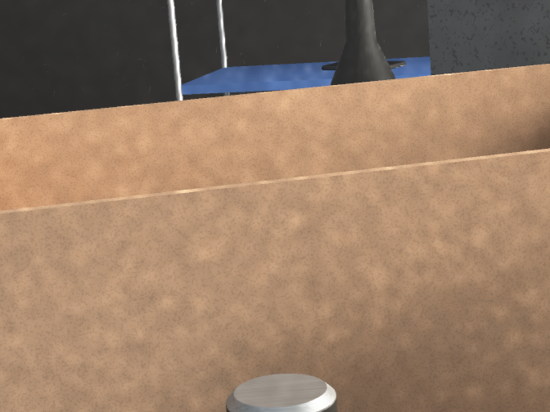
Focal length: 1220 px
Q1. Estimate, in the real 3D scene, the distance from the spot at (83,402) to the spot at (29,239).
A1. approx. 9.3 cm

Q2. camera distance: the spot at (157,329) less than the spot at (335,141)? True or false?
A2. true

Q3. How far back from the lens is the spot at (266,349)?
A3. approx. 66.0 cm

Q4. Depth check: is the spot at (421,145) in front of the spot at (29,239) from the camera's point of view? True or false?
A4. false

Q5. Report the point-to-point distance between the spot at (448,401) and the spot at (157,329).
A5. approx. 17.1 cm

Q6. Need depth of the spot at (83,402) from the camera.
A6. approx. 64.5 cm

